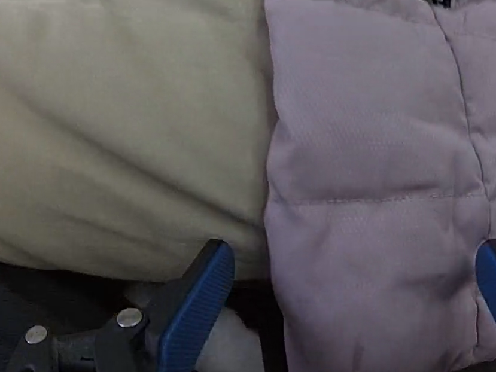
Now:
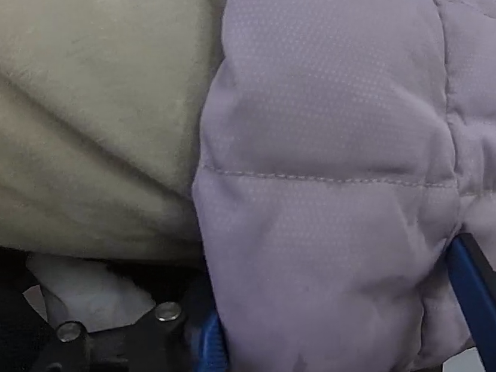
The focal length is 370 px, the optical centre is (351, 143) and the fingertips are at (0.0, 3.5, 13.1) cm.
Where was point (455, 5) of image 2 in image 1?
[465, 38]
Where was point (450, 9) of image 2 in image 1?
[461, 43]
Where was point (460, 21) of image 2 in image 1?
[471, 51]
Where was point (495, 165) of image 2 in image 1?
out of view
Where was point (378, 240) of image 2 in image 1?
[416, 244]
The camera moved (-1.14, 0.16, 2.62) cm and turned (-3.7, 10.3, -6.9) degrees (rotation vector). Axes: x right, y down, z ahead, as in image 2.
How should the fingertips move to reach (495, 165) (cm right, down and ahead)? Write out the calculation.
Match in image 1: out of view, so can't triangulate
Estimated depth: about 13.7 cm
Right of the camera: about 5.6 cm
Down from the camera: about 0.9 cm
Offset = (right, down, depth) - fingertips = (5.6, 0.9, 13.7) - (0.0, 3.5, 13.1) = (5.6, -2.6, 0.6) cm
Would the fingertips close on that exact spot? no
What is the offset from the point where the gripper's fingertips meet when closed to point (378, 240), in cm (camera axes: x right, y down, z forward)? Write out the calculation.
Match in image 1: (416, 244)
Lens distortion: small
Corrected for the turn = (416, 244) rotated by (3.7, -10.3, 6.9) degrees = (338, 221)
Parallax in x = 338 - 378 = -40 px
Pixels from centre = 338 - 351 = -13 px
Depth = (focal length * move right - pixels from centre * move ahead) / parallax = (370 * (-1.14) - (-13) * 2.62) / (-40) = (-421.8 - (-34.06)) / (-40) = -387.74 / (-40) = 9.7 cm
Right of the camera = (x - centre x) * depth / focal length = (378 - 351) * 9.7 / 370 = 0.7 cm
Down from the camera = (y - centre y) * depth / focal length = (240 - 143) * 9.7 / 370 = 2.5 cm
Offset = (right, down, depth) - fingertips = (0.7, 2.5, 9.7) - (0.0, 3.5, 13.1) = (0.7, -1.0, -3.4) cm
Would the fingertips close on that exact spot? maybe
